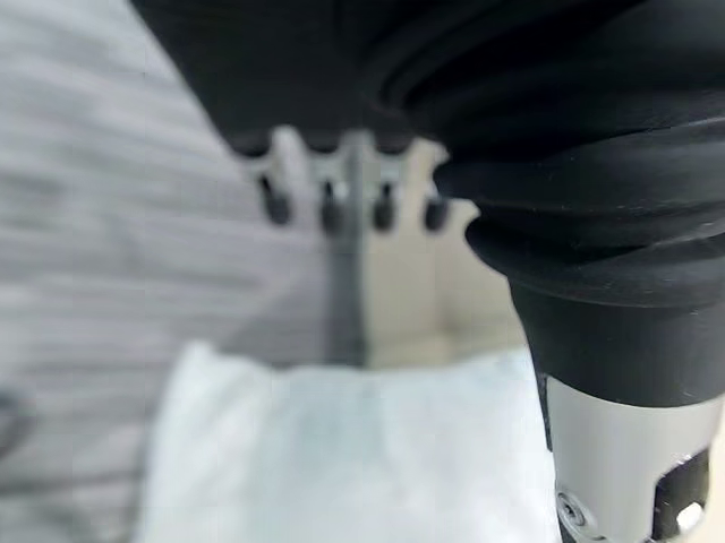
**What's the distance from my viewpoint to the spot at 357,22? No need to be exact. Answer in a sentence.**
Its depth is about 6 centimetres.

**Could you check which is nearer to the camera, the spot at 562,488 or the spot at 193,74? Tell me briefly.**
The spot at 193,74, I think.

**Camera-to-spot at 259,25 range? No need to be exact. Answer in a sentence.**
That's 6 centimetres.

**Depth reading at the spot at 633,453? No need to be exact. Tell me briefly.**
Close to 8 centimetres.

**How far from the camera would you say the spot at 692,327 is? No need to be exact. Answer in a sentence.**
I'd estimate 7 centimetres.

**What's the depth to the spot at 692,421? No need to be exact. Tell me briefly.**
Approximately 8 centimetres.

